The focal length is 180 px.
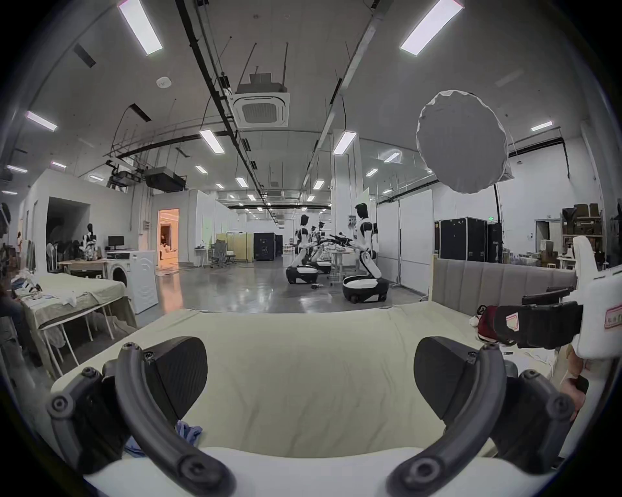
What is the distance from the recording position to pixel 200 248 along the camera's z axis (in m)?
6.19

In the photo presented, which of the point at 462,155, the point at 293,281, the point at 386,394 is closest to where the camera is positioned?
the point at 386,394

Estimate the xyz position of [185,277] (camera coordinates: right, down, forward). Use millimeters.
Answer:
(-3575, 815, 4386)

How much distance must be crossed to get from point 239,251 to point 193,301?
5162mm

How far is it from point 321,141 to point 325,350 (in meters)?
5.93

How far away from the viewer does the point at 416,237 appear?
9.645ft

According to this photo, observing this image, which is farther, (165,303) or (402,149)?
(402,149)

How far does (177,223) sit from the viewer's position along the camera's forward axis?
6080mm

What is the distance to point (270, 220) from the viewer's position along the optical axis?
27.584 ft

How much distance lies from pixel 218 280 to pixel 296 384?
14.984 ft

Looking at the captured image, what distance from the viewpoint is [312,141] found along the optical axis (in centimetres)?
660.0

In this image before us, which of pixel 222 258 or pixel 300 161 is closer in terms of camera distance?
pixel 222 258

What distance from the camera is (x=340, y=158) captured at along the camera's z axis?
20.133ft

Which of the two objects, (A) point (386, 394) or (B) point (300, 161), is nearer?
(A) point (386, 394)

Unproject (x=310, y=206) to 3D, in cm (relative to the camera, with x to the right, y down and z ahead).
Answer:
(-6.1, -199.7, 848.7)

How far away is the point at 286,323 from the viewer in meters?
1.02

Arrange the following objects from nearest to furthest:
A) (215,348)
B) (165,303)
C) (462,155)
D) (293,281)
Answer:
(215,348), (462,155), (165,303), (293,281)

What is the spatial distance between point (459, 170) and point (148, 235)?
29.565 feet

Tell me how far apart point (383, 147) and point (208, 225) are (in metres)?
8.26

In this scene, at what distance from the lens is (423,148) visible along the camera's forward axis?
1280 mm

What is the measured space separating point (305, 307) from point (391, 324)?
6.108ft

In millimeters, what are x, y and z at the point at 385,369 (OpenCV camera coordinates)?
(278, 451, 560)

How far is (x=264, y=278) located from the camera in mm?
4798
